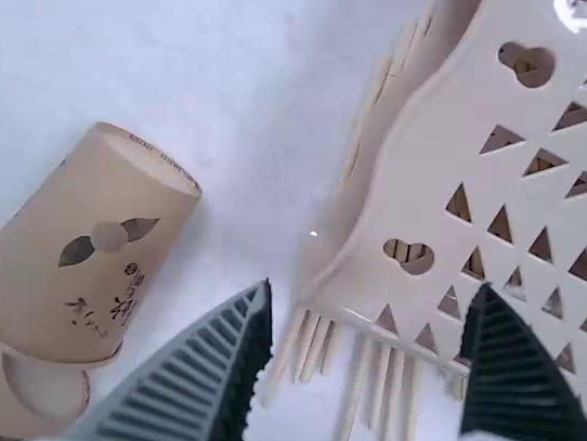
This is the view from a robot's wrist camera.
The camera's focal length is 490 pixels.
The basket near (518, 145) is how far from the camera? 16.3 centimetres
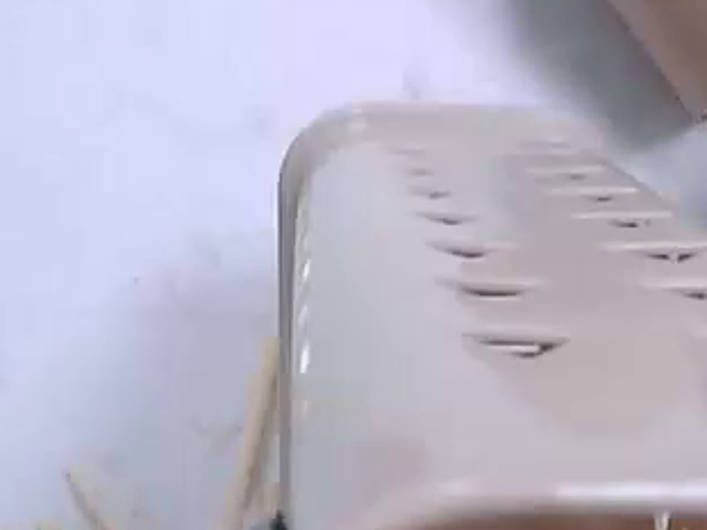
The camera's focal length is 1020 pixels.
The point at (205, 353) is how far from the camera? 31.5 centimetres
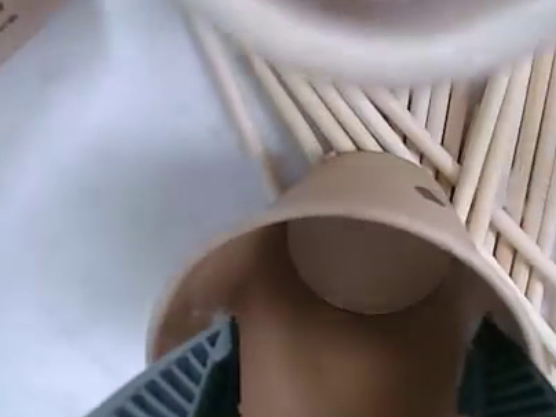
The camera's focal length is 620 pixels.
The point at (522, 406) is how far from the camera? 9.9 centimetres
